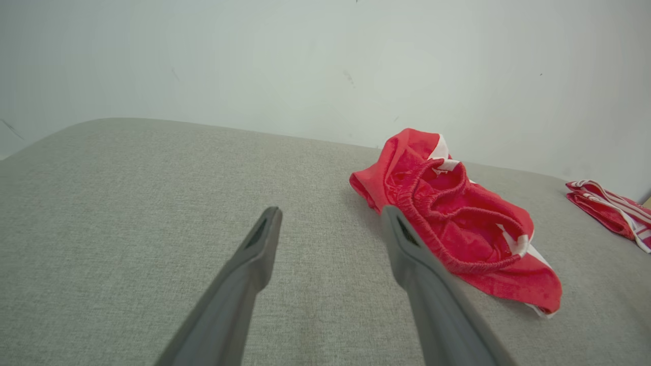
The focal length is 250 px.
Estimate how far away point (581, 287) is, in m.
0.227
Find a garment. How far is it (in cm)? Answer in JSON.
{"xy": [473, 227], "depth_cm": 23.1}
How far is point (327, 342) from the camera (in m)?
0.155
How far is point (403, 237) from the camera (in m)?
0.081
